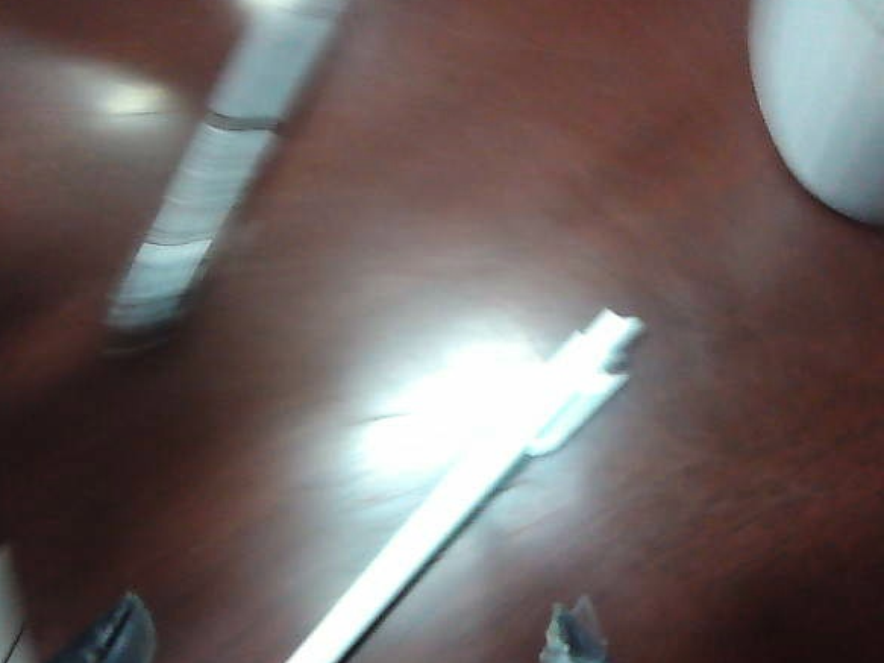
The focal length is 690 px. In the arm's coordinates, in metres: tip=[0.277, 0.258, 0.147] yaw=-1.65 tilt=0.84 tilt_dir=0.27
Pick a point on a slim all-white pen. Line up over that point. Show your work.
Slim all-white pen: at (445, 513)
Going straight down, the gripper lands at: (513, 567)
Error right in the picture ≈ -0.019 m
Error up in the picture ≈ 0.014 m
Picture right, in the arm's axes = (cos(yaw), sin(yaw)) = (cos(-1.65), sin(-1.65)) = (-0.079, -0.997)
Picture up, in the arm's axes = (-sin(yaw), cos(yaw)) = (0.997, -0.079)
Move = error right × picture right + error up × picture up = -0.019 × (-0.079, -0.997) + 0.014 × (0.997, -0.079) = (0.015, 0.018) m
Target = tip + move = (0.277, 0.258) + (0.015, 0.018) = (0.292, 0.276) m
Distance to move = √(0.015² + 0.018²) = 0.023 m
Lined up before moving (within 0.02 m)? 0.023 ≥ 0.02, so no
